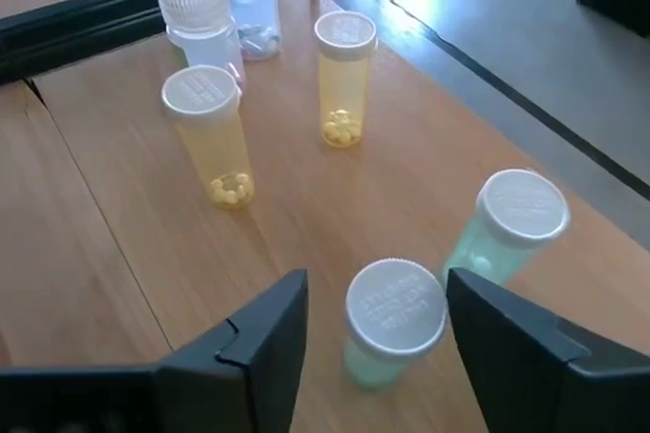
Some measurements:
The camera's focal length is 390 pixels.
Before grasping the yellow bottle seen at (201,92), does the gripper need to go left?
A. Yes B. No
A. Yes

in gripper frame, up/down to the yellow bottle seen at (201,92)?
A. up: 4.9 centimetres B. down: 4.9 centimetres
A. up: 4.9 centimetres

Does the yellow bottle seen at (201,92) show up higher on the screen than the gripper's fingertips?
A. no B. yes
B. yes

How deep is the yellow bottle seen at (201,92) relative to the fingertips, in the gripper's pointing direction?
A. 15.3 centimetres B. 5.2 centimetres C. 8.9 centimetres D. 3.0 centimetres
B. 5.2 centimetres

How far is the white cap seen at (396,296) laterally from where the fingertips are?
right: 0.2 centimetres

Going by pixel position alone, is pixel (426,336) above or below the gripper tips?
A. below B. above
A. below

